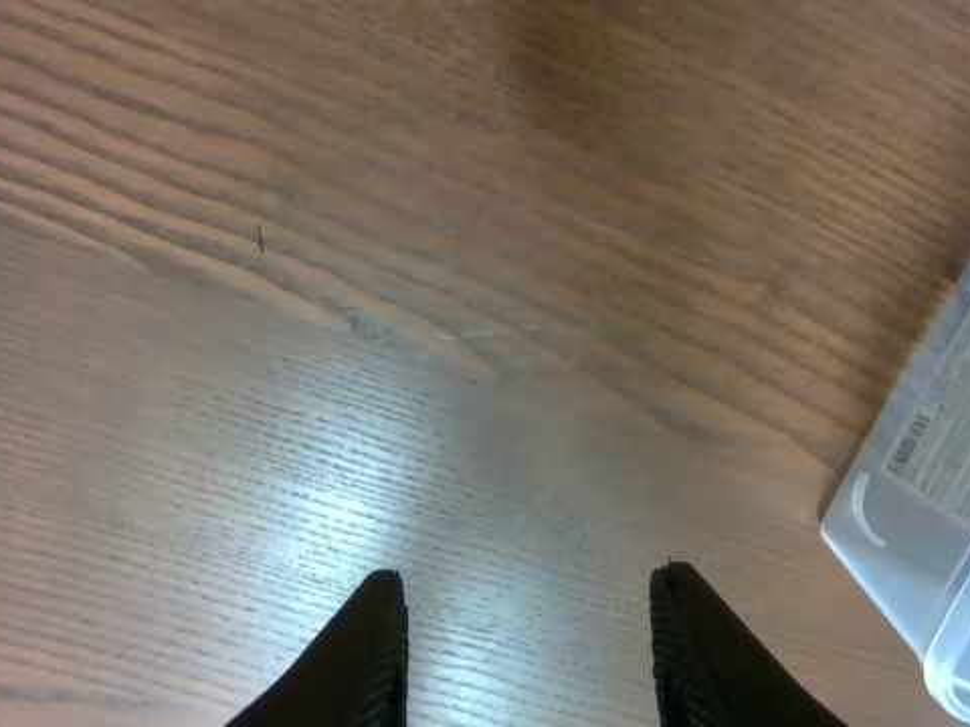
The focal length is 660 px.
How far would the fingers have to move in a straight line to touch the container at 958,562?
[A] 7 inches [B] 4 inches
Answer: [A] 7 inches
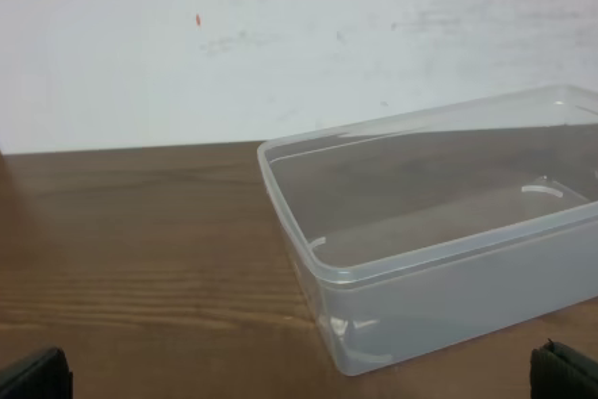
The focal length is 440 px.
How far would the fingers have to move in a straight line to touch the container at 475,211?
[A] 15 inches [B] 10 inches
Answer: [A] 15 inches
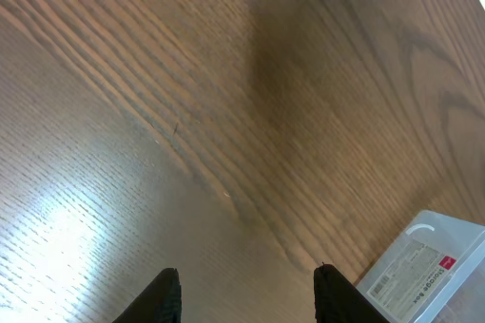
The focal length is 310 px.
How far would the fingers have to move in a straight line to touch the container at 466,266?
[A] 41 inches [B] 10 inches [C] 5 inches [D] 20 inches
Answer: [B] 10 inches
